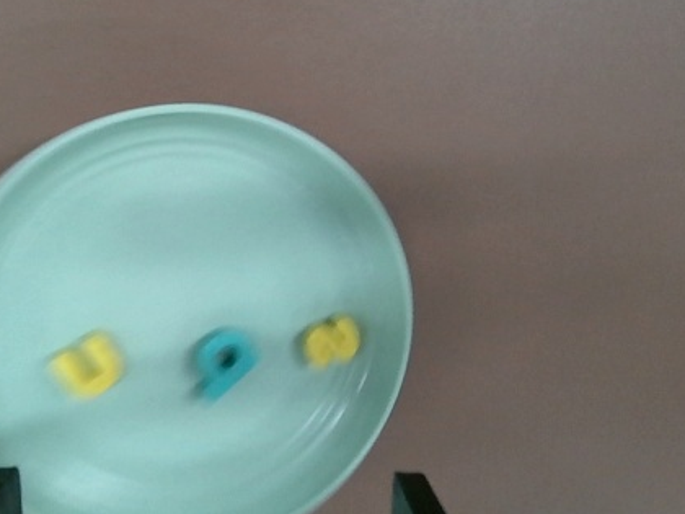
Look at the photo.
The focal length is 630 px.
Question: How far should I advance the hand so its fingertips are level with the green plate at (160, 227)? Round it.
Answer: Measured along the approach axis, the fingertips are short of the green plate at (160, 227) by 11 cm.

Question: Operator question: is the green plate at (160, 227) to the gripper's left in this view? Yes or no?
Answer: Yes

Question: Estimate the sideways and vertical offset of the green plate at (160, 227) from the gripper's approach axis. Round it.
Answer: The in-plane displacement from the gripper axis to the green plate at (160, 227) amounts to 3 cm to the left and 6 cm up.

